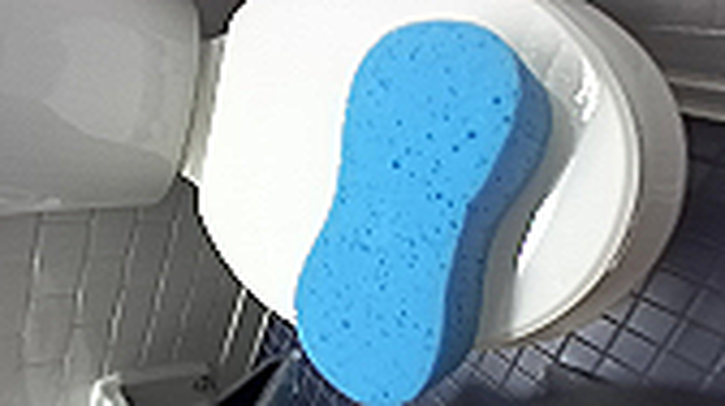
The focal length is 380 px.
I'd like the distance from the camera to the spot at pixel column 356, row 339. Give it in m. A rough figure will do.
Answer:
0.24 meters.
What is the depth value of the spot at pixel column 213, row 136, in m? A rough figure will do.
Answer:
0.50 meters.
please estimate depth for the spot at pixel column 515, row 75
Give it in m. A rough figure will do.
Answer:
0.18 meters.
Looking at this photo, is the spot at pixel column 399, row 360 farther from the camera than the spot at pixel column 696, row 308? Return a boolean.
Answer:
False
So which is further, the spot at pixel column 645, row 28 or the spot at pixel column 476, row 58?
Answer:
The spot at pixel column 645, row 28.
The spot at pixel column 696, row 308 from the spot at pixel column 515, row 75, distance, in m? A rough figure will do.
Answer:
0.54 meters.
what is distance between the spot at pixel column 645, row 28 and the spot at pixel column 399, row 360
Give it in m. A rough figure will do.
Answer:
0.40 meters.
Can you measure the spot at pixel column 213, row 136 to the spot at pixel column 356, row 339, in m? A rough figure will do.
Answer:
0.37 meters.
